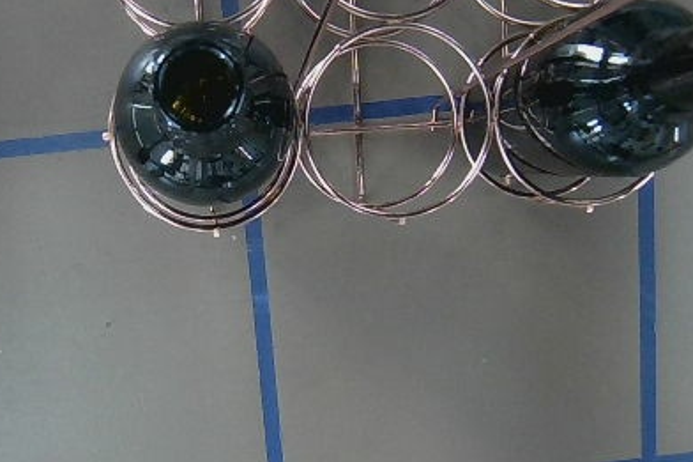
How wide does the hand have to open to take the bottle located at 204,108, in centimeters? approx. 7.0cm
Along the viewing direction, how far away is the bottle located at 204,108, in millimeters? approx. 226mm
